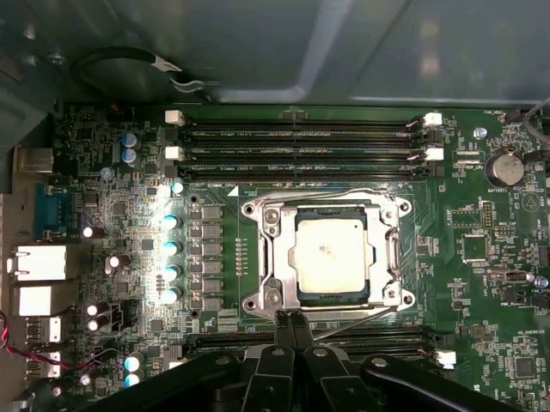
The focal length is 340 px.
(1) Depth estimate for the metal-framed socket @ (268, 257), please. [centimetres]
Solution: 20
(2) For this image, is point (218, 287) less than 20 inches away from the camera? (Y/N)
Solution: Y.
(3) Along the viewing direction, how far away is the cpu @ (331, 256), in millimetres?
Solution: 198
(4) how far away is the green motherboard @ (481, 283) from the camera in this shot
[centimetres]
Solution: 21
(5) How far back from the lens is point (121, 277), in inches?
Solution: 8
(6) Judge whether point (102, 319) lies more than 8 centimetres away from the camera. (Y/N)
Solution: Y.
